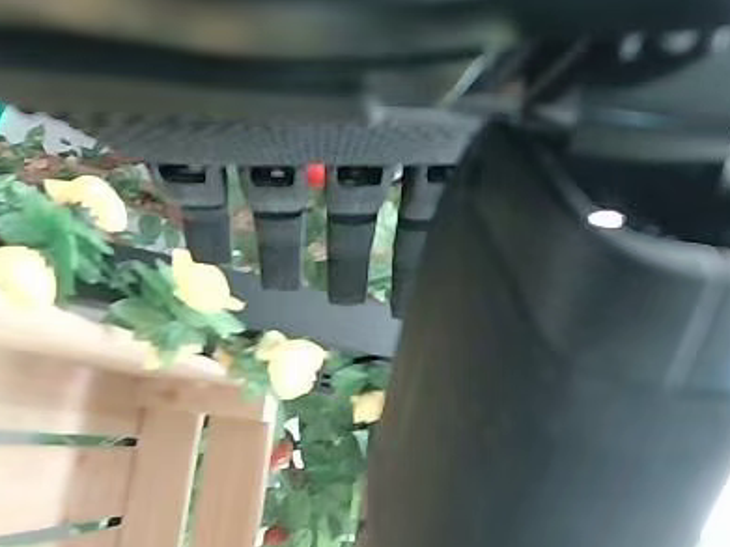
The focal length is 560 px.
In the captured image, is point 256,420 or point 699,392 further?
point 256,420

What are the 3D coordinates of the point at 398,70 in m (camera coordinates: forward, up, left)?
(0.054, 0.018, -0.003)

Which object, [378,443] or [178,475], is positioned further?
[178,475]

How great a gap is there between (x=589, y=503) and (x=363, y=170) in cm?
8.6

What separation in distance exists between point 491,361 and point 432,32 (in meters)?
0.032

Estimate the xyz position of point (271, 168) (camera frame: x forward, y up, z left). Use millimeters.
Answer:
(129, 23, 21)

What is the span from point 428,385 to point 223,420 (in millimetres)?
472

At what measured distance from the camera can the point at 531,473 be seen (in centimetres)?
6.3

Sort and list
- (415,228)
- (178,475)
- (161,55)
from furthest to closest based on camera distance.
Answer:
1. (178,475)
2. (415,228)
3. (161,55)

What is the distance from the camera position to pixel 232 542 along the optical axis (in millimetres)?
470

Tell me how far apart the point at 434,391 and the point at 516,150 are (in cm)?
2.9

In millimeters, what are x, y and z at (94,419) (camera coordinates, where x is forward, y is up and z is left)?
(441, -119, 225)

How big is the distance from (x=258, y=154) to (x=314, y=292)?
0.210 meters

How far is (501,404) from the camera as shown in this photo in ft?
0.204

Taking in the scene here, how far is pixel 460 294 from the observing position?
0.065m

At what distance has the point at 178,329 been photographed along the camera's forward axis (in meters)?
0.264

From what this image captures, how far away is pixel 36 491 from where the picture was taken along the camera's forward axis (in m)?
0.380

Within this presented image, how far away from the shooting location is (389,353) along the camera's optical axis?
31.0 cm

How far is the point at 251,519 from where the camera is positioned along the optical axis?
478 mm

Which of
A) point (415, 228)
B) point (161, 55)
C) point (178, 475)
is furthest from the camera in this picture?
point (178, 475)

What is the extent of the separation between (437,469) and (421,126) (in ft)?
0.134

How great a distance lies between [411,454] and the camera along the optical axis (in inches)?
2.89

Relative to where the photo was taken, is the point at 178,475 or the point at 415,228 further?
the point at 178,475
